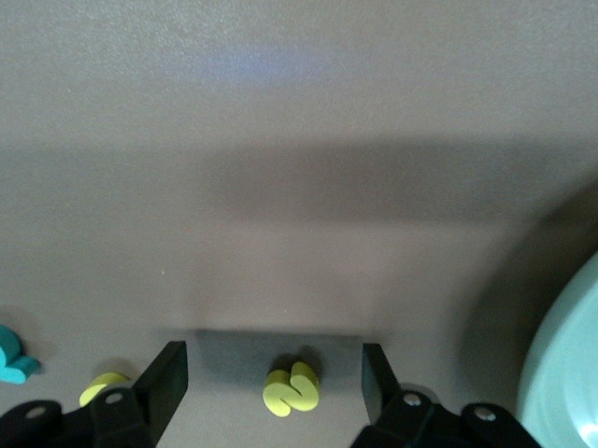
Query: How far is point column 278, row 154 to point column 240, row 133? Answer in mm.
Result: 16 mm.
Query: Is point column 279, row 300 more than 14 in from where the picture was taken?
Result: No.
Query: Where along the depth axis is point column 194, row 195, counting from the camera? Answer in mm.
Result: 138 mm.
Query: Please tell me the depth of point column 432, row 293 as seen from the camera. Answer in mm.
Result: 146 mm.
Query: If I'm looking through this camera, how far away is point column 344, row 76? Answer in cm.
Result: 12.2 cm.
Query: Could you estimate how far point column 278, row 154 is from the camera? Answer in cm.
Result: 13.2 cm.
